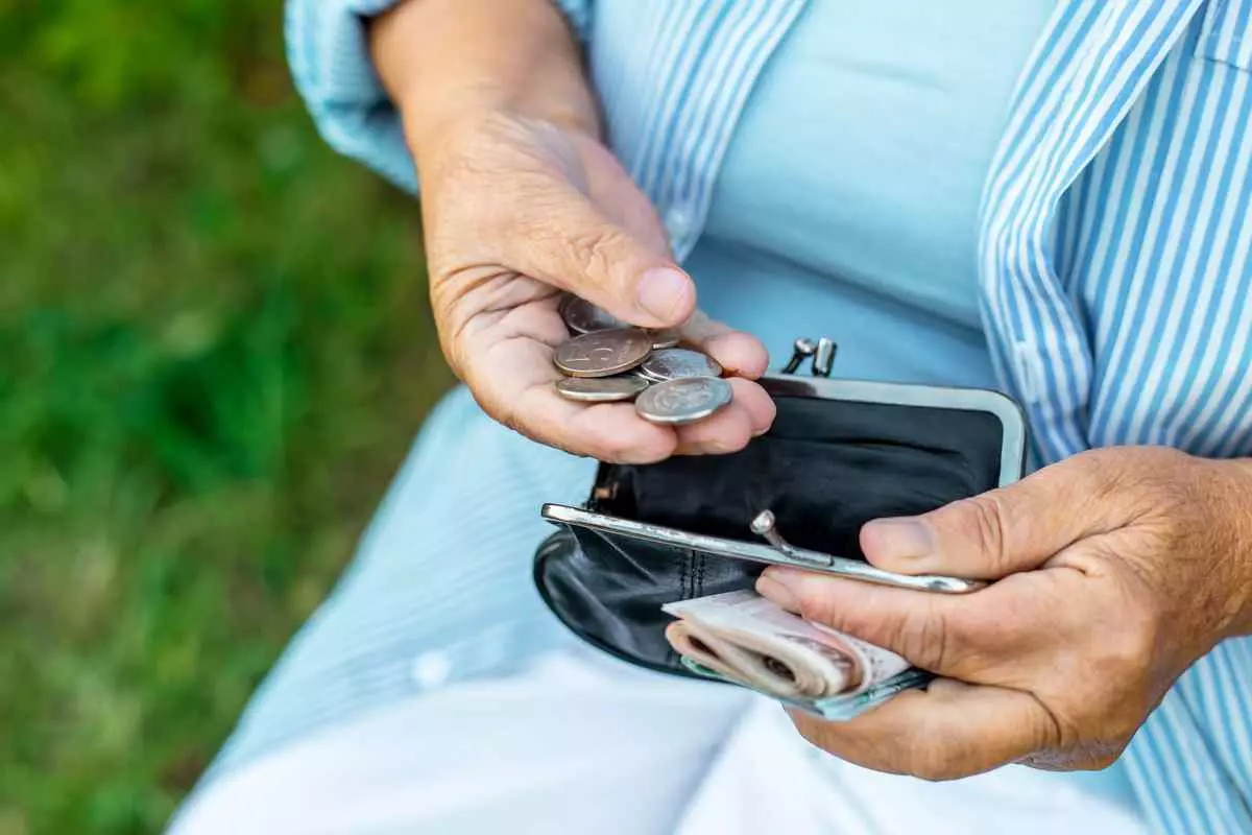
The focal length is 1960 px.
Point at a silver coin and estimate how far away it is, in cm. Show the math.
Position in the image: (602, 352)
Opposite edges: (552, 361), (651, 343)
Span in the image = √((651 - 552)² + (361 - 343)²) = 101 px
Real span ≈ 2.4 cm
Depth = focal length · real span / span in the image = 1960 · 2.4 / 101 = 46.6 cm
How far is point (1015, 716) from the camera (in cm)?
43.7
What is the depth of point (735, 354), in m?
0.47
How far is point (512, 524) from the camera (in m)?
0.56
